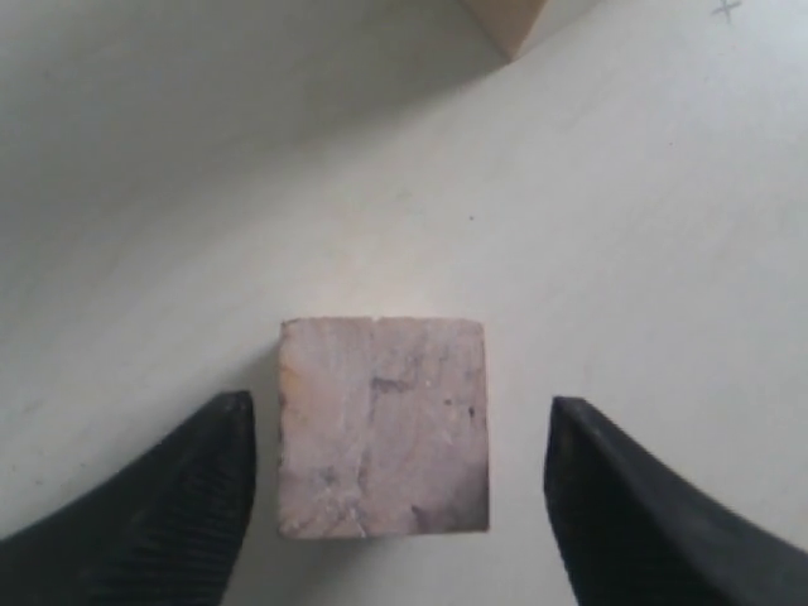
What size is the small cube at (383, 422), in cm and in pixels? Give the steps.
Physical size ≈ 3.9 cm
Opposite edges: (383, 318), (383, 535)
Apparent size = 535 - 318 = 217 px
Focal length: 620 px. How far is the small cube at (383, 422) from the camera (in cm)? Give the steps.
Distance from the camera = focal length · physical size / apparent size = 620 · 3.9 / 217 = 11.1 cm
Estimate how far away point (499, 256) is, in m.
0.161
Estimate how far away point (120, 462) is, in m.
0.146
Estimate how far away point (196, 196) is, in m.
0.155
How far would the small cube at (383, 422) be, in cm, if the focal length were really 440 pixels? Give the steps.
Distance from the camera = focal length · physical size / apparent size = 440 · 3.9 / 217 = 7.9 cm
